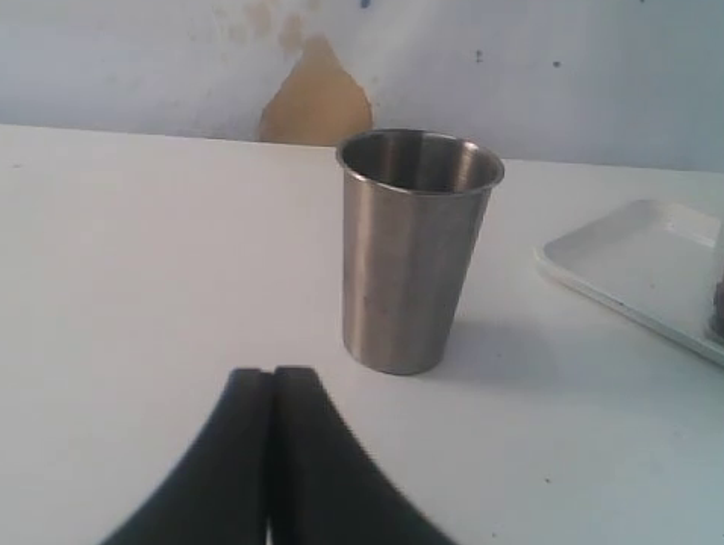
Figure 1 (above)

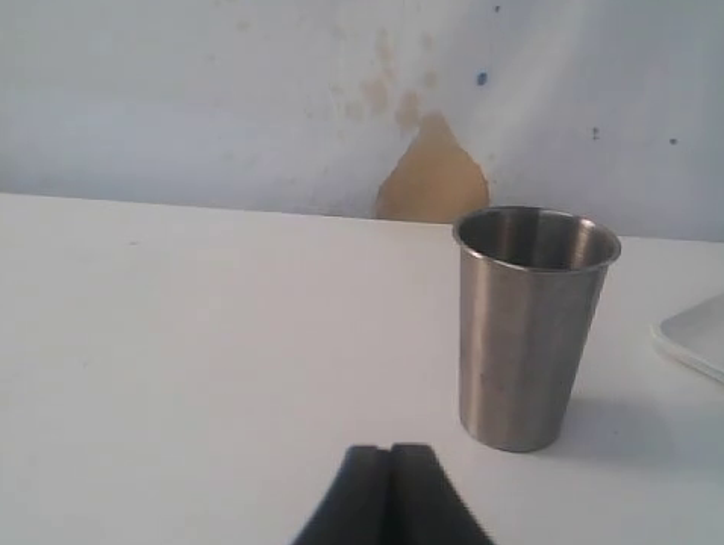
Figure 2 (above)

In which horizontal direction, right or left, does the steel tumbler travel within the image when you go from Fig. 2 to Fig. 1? left
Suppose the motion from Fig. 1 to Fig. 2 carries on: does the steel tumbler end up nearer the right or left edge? right
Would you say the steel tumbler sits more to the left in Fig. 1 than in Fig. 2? yes
